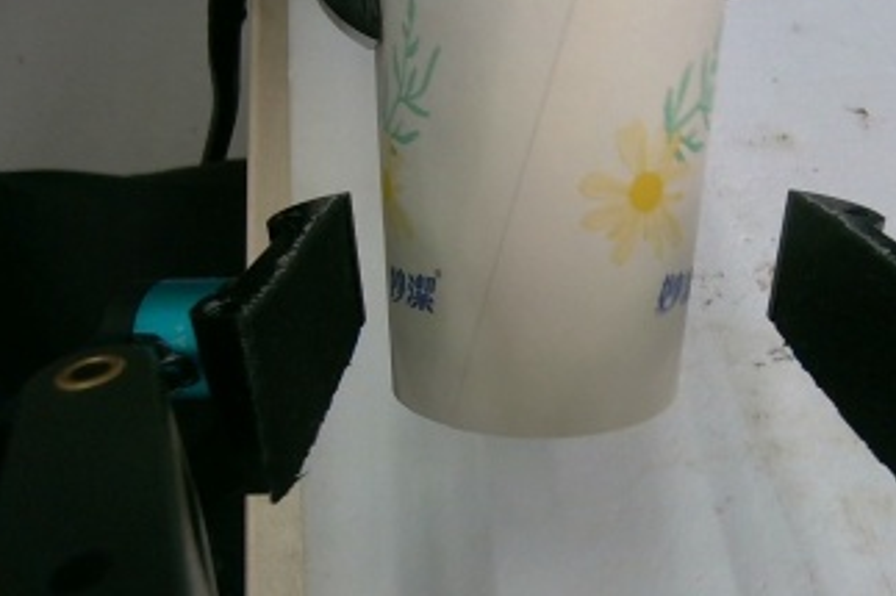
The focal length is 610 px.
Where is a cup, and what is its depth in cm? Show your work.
Pixel: (542, 209)
Endpoints: (384, 184), (700, 184)
Apparent span = 700 - 384 = 316 px
Physical span ≈ 5.3 cm
Depth = focal length · physical span / apparent span = 610 · 5.3 / 316 = 10.2 cm
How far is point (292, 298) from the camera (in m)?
0.08
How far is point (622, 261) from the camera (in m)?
0.10
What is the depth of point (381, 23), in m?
0.10
